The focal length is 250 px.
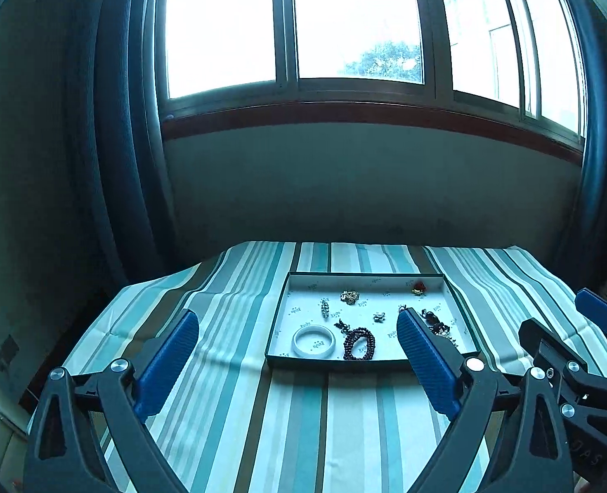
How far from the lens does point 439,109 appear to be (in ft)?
2.281

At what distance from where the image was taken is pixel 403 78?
78.0 centimetres

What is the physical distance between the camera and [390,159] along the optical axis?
79.2cm

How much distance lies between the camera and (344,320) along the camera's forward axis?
1.424 ft

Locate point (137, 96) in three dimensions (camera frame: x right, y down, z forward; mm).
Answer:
(-565, -511, 613)

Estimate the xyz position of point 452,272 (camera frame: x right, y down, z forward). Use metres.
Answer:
(0.379, 0.068, 0.561)

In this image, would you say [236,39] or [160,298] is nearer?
[160,298]

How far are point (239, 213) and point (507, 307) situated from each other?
90.9cm

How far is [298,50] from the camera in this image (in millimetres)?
757

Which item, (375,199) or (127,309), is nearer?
(127,309)

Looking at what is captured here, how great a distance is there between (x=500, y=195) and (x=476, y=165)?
19.2 cm

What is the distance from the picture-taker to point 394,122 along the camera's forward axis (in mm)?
730

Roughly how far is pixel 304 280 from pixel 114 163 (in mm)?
703

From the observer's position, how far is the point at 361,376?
0.330 metres

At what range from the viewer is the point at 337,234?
0.949 meters

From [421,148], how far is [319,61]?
506mm

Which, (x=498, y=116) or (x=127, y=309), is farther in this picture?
(x=498, y=116)

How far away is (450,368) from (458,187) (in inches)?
37.30

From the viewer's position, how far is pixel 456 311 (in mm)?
402

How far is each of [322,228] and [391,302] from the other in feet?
1.699

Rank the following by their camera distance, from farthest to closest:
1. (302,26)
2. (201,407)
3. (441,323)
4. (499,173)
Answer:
(499,173), (302,26), (441,323), (201,407)

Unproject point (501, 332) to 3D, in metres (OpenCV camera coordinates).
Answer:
(0.378, 0.165, 0.353)

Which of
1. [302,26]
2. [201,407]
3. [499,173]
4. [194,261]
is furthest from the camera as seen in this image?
[194,261]
